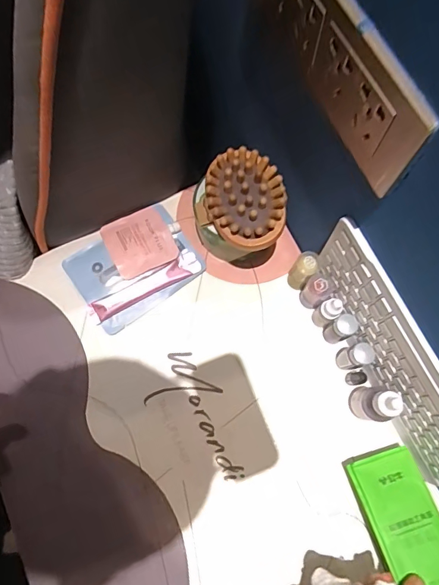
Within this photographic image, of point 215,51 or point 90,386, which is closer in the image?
point 215,51

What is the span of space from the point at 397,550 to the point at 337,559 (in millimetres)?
62

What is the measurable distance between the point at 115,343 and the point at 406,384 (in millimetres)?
300

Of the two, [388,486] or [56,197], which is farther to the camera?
[56,197]

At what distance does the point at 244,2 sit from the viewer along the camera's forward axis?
14.49 inches

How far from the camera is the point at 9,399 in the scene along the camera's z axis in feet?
1.504

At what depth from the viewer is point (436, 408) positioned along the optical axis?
13.17 inches

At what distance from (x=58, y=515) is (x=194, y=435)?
15.7 centimetres

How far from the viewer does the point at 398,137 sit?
0.522 metres

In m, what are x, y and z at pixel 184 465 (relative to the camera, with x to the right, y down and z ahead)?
(-0.036, 0.180, 0.435)

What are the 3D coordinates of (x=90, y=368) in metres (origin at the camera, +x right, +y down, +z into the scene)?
(-0.143, 0.084, 0.461)

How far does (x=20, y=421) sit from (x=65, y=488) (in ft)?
0.285

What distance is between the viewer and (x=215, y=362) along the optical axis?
461mm

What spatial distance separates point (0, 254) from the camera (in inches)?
18.51

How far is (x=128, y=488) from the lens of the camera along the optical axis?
0.430 m

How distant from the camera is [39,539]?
0.418m

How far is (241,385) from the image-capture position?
0.452m

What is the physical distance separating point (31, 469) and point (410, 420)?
384 mm

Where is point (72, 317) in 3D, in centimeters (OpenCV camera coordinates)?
(-16.8, 2.8, 47.8)

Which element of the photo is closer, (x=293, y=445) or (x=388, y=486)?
(x=388, y=486)

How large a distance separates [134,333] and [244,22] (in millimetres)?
332
